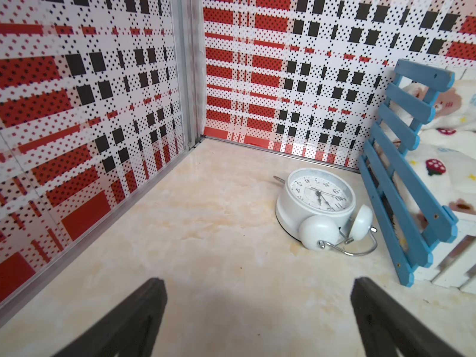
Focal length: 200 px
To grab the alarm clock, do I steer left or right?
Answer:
right
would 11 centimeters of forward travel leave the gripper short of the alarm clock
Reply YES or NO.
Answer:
YES
